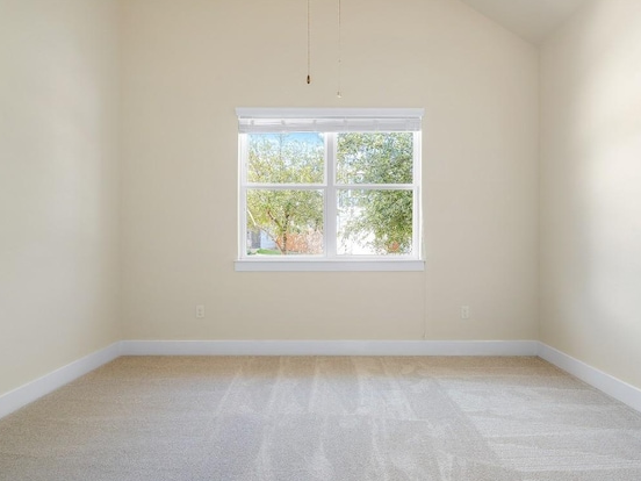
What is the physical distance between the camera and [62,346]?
3.31 meters

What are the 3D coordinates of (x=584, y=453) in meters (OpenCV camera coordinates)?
(1.32, 1.06, 2.20)

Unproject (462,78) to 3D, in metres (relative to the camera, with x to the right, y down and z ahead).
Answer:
(1.29, -1.47, 4.04)

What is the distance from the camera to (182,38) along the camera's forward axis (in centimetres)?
411

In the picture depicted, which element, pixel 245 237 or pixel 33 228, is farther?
pixel 245 237

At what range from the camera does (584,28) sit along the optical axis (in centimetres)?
332

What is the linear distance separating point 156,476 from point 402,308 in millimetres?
2553

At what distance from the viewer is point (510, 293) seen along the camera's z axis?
403 centimetres

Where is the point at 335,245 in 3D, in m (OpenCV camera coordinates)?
(0.14, 0.05, 4.19)

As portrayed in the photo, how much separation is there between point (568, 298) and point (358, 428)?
2.14 m

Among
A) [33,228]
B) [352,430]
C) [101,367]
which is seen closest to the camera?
[352,430]

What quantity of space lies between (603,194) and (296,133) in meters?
2.57

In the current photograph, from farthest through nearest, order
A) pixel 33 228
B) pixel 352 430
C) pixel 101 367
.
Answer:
1. pixel 101 367
2. pixel 33 228
3. pixel 352 430

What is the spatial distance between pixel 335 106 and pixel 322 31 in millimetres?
689

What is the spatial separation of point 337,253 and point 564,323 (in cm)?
201

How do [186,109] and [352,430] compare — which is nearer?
[352,430]

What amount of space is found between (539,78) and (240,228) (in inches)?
120

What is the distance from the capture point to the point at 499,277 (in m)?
4.03

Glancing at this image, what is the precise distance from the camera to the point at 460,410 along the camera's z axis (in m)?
2.76

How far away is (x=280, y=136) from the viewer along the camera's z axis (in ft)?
13.9

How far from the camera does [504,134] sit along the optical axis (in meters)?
4.02

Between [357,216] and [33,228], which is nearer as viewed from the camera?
[33,228]

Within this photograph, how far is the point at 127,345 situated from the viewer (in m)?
4.12
